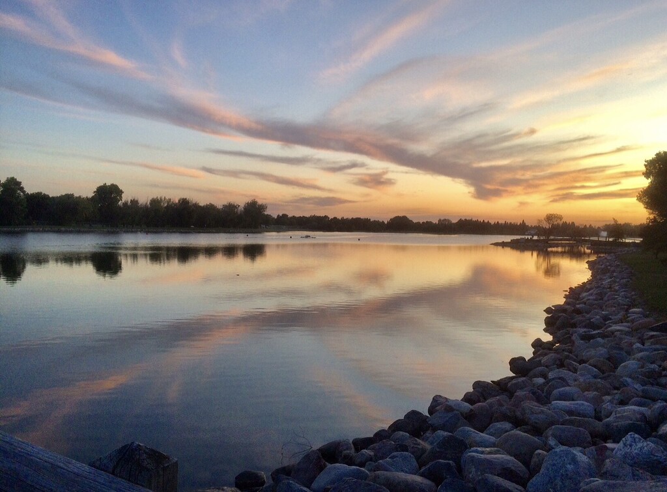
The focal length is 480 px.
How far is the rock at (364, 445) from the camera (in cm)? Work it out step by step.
Opposite edges: (353, 446), (375, 439)
Actual size ≈ 30.6 cm
Size in the image = sqrt((375 - 353)^2 + (446 - 439)^2) = 23 px
Distance from the camera = focal length * actual size / size in the image = 480 * 30.6 / 23 = 638.6 cm
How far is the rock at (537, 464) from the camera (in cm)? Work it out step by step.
Opposite edges: (543, 450), (530, 475)
Actual size ≈ 29.4 cm
Size in the image = sqrt((543 - 530)^2 + (475 - 450)^2) = 28 px
Distance from the camera = focal length * actual size / size in the image = 480 * 29.4 / 28 = 504.0 cm
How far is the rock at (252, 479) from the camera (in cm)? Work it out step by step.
Opposite edges: (234, 481), (266, 481)
Actual size ≈ 36.9 cm
Size in the image = 266 - 234 = 32 px
Distance from the camera = focal length * actual size / size in the image = 480 * 36.9 / 32 = 553.5 cm
